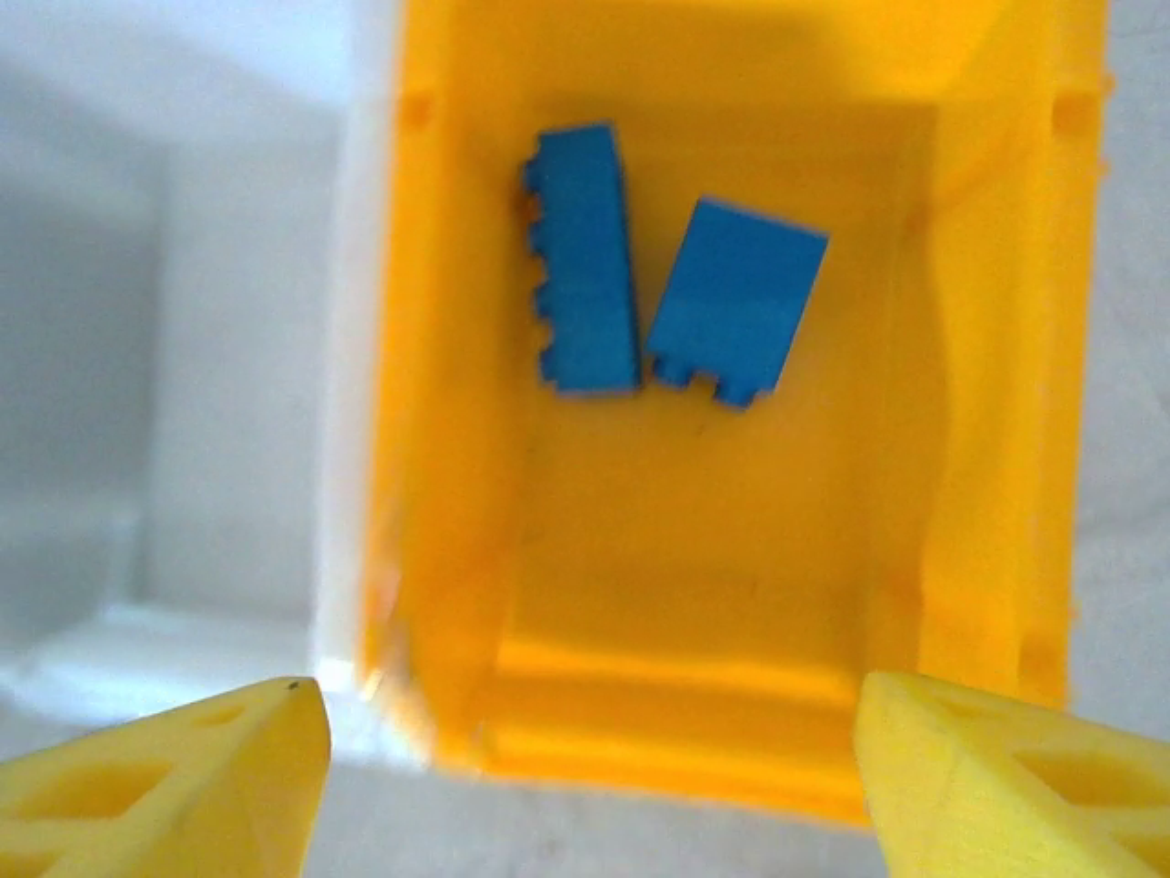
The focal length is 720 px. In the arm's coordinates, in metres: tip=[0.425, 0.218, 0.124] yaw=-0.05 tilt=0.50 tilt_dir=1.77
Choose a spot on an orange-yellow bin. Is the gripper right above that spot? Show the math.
Orange-yellow bin: pixel (457, 549)
Where the gripper would land: (639, 575)
Gap right in the picture ≈ -0.037 m
Gap up in the picture ≈ 0.013 m
Picture right, in the arm's axes = (cos(yaw), sin(yaw)) = (cos(-0.05), sin(-0.05)) = (0.999, -0.050)
Picture up, in the arm's axes = (-sin(yaw), cos(yaw)) = (0.050, 0.999)
Move = gap right · picture right + gap up · picture up = -0.037 · (0.999, -0.050) + 0.013 · (0.050, 0.999) = (-0.036, 0.015) m
Target = tip + move = (0.425, 0.218) + (-0.036, 0.015) = (0.389, 0.233) m
Length of the move = √((-0.036)² + 0.015²) = 0.039 m
Lined up (within 0.02 m)? 0.039 ≥ 0.02, so no
